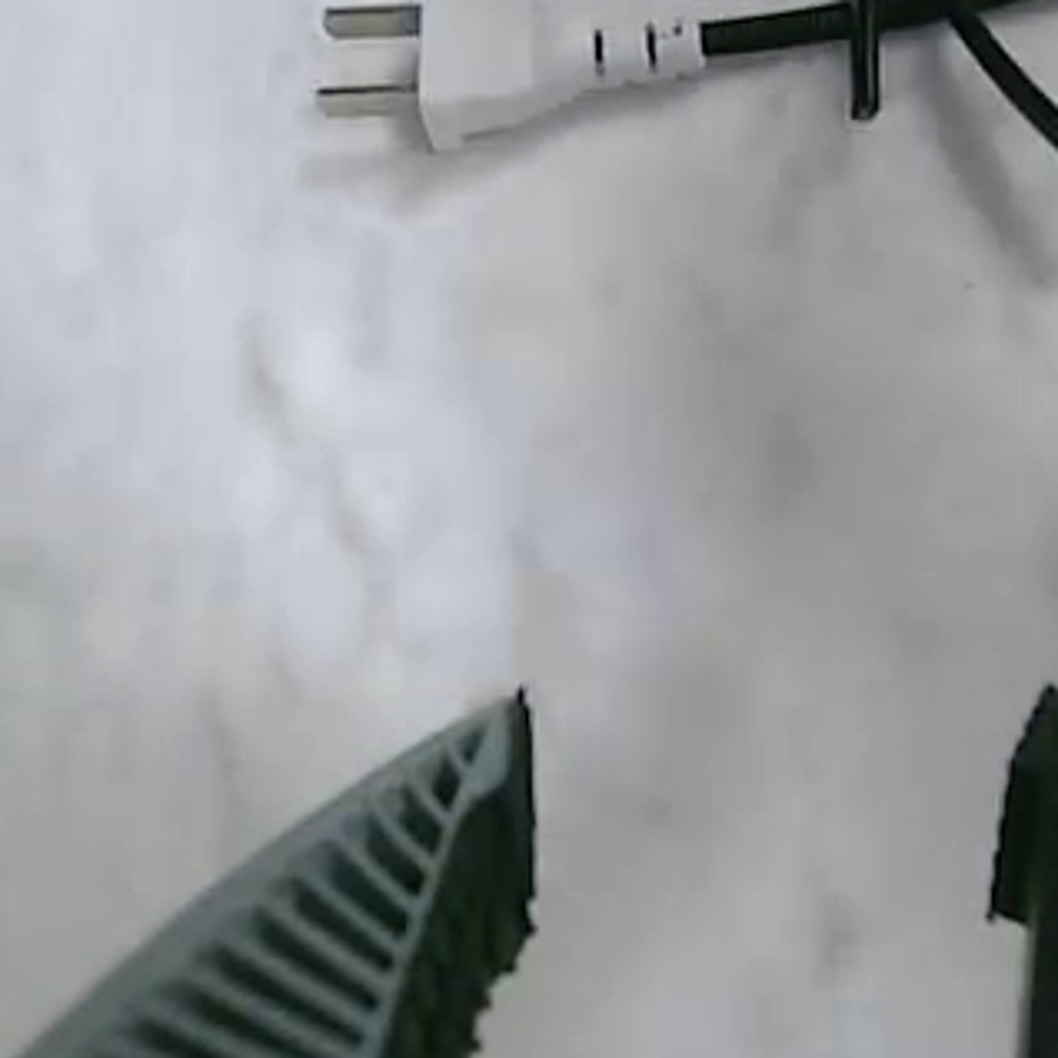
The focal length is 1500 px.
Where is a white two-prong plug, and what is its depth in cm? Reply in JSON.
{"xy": [480, 64], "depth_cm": 20.4}
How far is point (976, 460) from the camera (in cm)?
18.2
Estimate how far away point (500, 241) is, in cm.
20.5
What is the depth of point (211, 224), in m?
0.22
